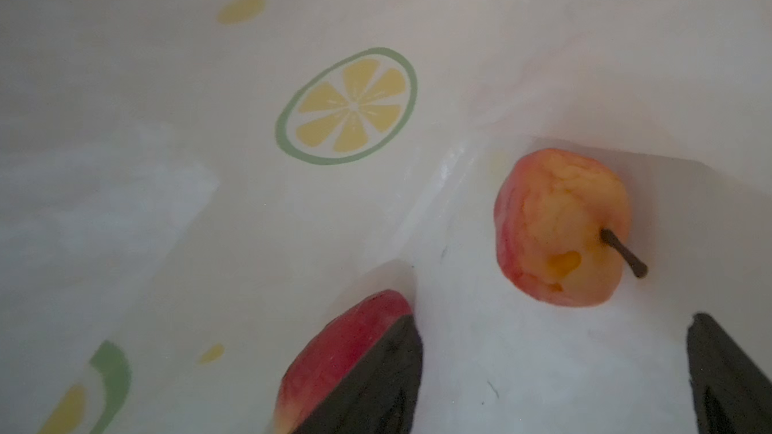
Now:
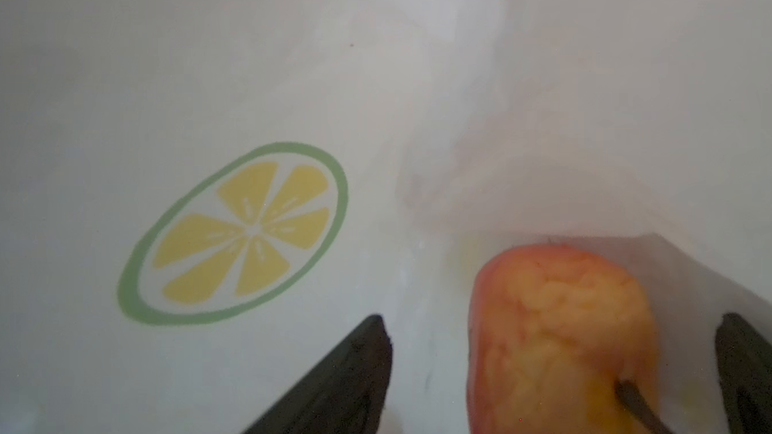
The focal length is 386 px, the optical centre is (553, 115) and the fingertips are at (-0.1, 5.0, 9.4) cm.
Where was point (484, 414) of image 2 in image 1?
[519, 230]
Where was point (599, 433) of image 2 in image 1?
[588, 252]
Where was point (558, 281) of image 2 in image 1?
[576, 166]
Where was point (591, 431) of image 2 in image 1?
[583, 249]
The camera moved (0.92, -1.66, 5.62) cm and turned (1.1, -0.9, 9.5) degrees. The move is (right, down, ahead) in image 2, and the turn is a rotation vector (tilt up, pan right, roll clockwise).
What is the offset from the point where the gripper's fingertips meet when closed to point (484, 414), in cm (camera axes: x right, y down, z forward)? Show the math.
Same point in image 1: (519, 230)
Lens distortion: small
Corrected for the turn = (519, 230) rotated by (-1.1, 0.9, -9.5) degrees = (545, 242)
Disparity in y = 242 - 414 = -172 px
Pixels from centre = 242 - 115 = 127 px
Depth = (focal length · move down - pixels from centre · move ahead) / disparity = (386 · (-1.66) - 127 · 5.62) / (-172) = (-640.76 - 713.74) / (-172) = -1354.5 / (-172) = 7.9 cm
Right of the camera ≈ -1.4 cm
Down from the camera ≈ 5.8 cm
Offset = (right, down, depth) - fingertips = (-1.4, 5.8, 7.9) - (-0.1, 5.0, 9.4) = (-1.3, 0.8, -1.5) cm
If I closed now, would that point be between the fingertips? yes
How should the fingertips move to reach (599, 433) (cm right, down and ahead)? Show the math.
Same point in image 1: (588, 252)
Lens distortion: small
Corrected for the turn = (588, 252) rotated by (-1.1, 0.9, -9.5) degrees = (617, 252)
Disparity in y = 252 - 433 = -181 px
Pixels from centre = 252 - 115 = 137 px
Depth = (focal length · move down - pixels from centre · move ahead) / disparity = (386 · (-1.66) - 137 · 5.62) / (-181) = (-640.76 - 769.94) / (-181) = -1410.7 / (-181) = 7.8 cm
Right of the camera ≈ 0.9 cm
Down from the camera ≈ 6.0 cm
Offset = (right, down, depth) - fingertips = (0.9, 6.0, 7.8) - (-0.1, 5.0, 9.4) = (1.0, 1.0, -1.6) cm
If I closed now, would that point be between the fingertips? yes
